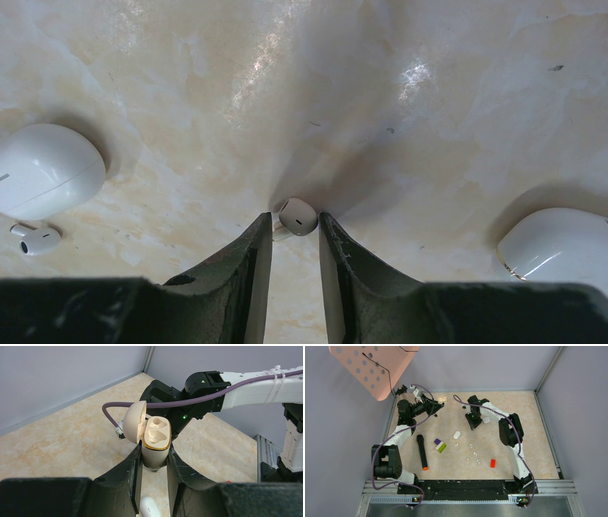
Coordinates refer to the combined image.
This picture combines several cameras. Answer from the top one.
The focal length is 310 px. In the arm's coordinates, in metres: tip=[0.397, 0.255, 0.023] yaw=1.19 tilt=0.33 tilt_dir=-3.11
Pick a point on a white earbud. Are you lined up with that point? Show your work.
White earbud: at (298, 216)
Going straight down, the gripper lands at: (295, 217)
Gap right in the image ≈ 0.002 m
Gap up in the image ≈ 0.004 m
Image right, in the arm's axes = (cos(yaw), sin(yaw)) = (cos(1.19), sin(1.19)) = (0.372, 0.928)
Image up, in the arm's axes = (-sin(yaw), cos(yaw)) = (-0.928, 0.372)
Move = gap right × image right + gap up × image up = 0.002 × (0.372, 0.928) + 0.004 × (-0.928, 0.372) = (-0.003, 0.003) m
Goal = tip + move = (0.397, 0.255) + (-0.003, 0.003) = (0.394, 0.258) m
Length of the move = √((-0.003)² + 0.003²) = 0.004 m
Lined up (within 0.02 m)? 0.004 < 0.02, so yes
